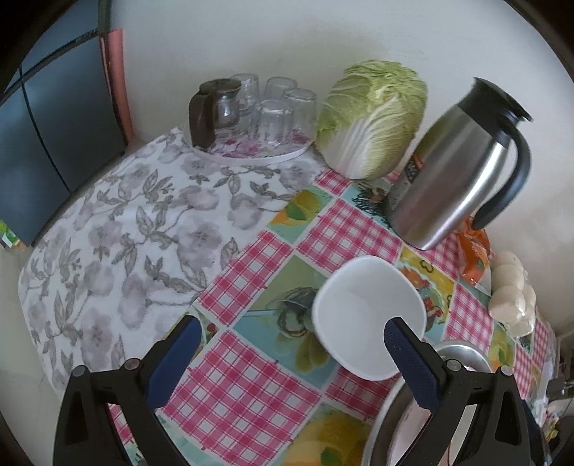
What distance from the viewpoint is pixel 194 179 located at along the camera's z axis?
30.9 centimetres

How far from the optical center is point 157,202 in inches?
10.92

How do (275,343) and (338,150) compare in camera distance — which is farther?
(338,150)

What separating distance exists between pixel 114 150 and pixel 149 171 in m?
1.126

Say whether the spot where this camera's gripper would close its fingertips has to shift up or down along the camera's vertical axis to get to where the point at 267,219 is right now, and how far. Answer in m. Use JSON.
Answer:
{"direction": "up", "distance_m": 0.077}

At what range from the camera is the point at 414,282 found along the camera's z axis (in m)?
0.273

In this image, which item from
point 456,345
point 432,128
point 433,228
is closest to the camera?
point 456,345

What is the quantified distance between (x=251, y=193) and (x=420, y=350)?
0.948 feet

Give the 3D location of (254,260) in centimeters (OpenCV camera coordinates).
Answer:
(-4.2, 1.0, 25.7)

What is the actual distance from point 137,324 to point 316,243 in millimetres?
241

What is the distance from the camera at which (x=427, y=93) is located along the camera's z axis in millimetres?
193

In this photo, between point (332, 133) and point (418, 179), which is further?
point (332, 133)

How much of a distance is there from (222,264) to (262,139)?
0.222 meters

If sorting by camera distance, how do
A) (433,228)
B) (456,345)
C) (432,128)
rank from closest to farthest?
(456,345) < (432,128) < (433,228)

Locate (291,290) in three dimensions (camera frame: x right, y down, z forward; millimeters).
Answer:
(1, 44, 245)

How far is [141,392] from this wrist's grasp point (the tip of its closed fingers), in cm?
9.6

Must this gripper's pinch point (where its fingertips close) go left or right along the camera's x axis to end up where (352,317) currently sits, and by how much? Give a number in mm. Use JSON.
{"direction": "right", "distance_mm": 70}

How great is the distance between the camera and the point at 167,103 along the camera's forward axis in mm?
652

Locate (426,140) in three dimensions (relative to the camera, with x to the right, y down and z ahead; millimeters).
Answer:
(177, -144, 219)

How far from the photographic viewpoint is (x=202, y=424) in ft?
0.510

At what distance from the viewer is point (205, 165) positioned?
32.9 centimetres

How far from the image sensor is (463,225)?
1.037 feet

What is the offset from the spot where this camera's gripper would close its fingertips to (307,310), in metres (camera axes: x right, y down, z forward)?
(0.019, 0.030, 0.106)

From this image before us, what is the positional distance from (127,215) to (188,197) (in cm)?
10.2

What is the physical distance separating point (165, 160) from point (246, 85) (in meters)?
0.229

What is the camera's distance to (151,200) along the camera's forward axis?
27.8 centimetres

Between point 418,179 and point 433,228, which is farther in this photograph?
point 433,228
